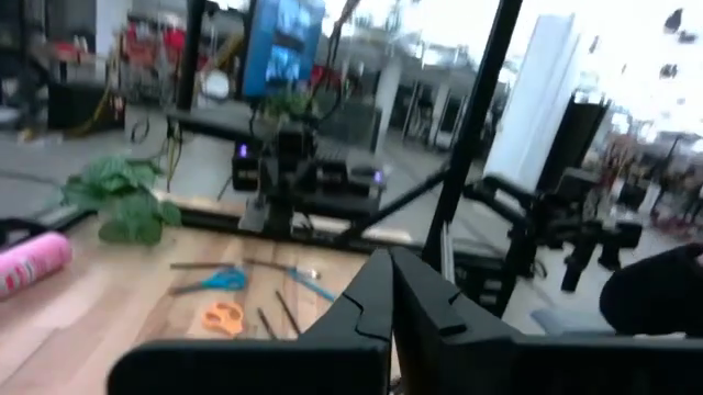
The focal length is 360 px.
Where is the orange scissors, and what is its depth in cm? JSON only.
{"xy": [223, 317], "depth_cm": 50.0}
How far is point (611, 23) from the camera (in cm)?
416.4
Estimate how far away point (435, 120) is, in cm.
470.8
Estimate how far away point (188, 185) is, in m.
3.315
